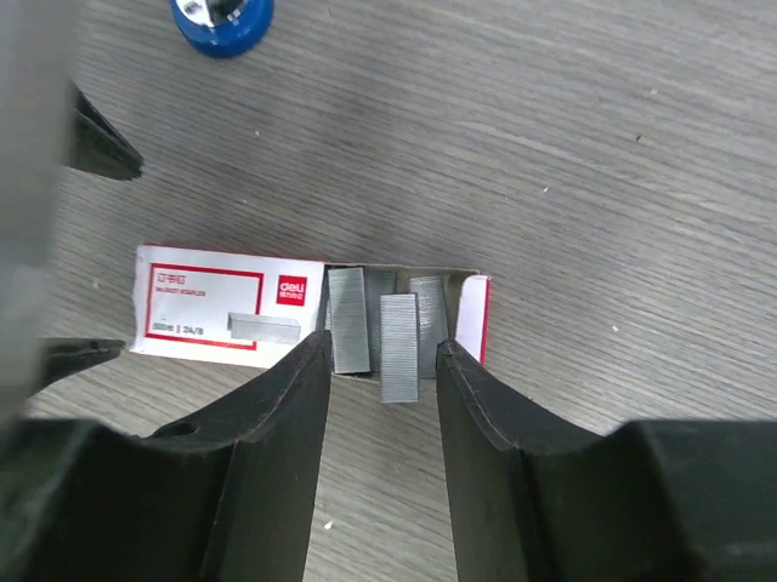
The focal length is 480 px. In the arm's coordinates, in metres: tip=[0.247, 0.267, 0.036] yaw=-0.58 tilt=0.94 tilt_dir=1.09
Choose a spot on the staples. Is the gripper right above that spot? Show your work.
Staples: pixel (400, 346)
Spot straight below the gripper: (385, 346)
Gap right in the image ≈ 0.004 m
Gap up in the image ≈ 0.001 m
Image right, in the arm's axes = (cos(yaw), sin(yaw)) = (cos(-0.58), sin(-0.58)) = (0.836, -0.548)
Image up, in the arm's axes = (-sin(yaw), cos(yaw)) = (0.548, 0.836)
Move = gap right × image right + gap up × image up = 0.004 × (0.836, -0.548) + 0.001 × (0.548, 0.836) = (0.004, -0.001) m
Target = tip + move = (0.247, 0.267) + (0.004, -0.001) = (0.251, 0.266) m
Distance to move = √(0.004² + (-0.001)²) = 0.004 m
Lined up (within 0.02 m)? 0.004 < 0.02, so yes
